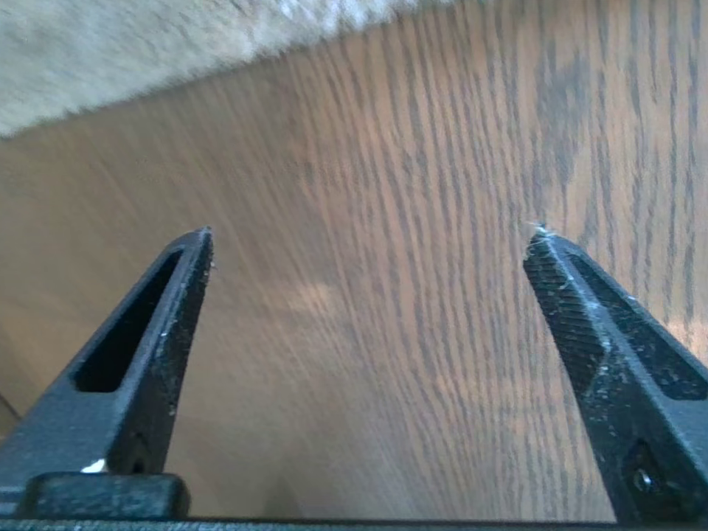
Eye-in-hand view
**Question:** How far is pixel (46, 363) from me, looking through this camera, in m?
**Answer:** About 0.520 m.

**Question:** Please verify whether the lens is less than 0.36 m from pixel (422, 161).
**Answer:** Yes.

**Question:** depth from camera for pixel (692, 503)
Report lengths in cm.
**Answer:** About 6.7 cm.

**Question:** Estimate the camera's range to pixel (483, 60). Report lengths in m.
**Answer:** About 0.165 m.

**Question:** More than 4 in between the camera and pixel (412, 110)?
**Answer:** Yes.

